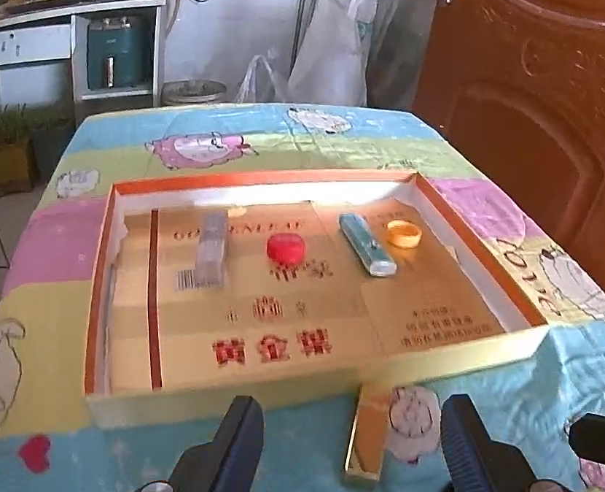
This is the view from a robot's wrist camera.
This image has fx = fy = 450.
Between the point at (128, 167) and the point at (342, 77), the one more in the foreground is the point at (128, 167).
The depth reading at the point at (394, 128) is 26.4 inches.
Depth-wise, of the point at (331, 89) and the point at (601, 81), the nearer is the point at (601, 81).
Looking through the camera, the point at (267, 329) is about 11.5 inches away.
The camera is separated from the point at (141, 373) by 9.9 inches.
